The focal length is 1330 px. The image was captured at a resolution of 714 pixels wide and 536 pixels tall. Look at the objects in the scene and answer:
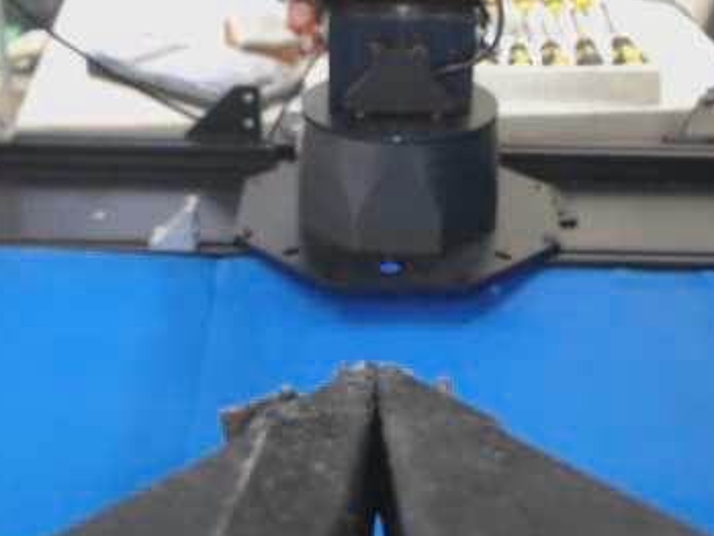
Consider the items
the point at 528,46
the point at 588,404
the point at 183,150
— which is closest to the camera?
the point at 588,404

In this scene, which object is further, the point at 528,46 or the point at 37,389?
the point at 528,46

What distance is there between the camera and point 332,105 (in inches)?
29.36

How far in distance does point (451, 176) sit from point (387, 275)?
0.215ft

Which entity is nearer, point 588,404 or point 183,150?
point 588,404

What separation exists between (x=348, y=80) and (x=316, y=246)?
104 millimetres

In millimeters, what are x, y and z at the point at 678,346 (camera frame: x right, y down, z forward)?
(172, 42, 708)

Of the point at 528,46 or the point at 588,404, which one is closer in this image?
the point at 588,404

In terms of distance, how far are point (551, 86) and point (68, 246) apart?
0.476 m

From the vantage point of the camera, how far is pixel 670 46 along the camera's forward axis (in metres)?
1.238

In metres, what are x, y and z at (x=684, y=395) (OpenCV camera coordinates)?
(0.165, 0.065, 0.668)

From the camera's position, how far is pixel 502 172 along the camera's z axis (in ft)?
2.859

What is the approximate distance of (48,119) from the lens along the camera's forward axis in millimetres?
1030

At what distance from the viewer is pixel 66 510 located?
1.932ft

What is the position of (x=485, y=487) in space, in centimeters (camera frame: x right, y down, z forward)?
(1.0, 1.7, 10.0)

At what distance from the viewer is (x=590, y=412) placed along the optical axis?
655 mm

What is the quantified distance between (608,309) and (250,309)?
0.657ft

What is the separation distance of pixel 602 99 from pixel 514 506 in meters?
1.064

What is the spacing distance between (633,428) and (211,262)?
28.1 centimetres

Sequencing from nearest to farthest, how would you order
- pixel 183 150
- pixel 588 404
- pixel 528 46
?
pixel 588 404, pixel 183 150, pixel 528 46

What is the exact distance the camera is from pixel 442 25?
70.9cm

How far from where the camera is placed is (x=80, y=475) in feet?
2.006

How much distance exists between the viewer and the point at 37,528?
58.0cm
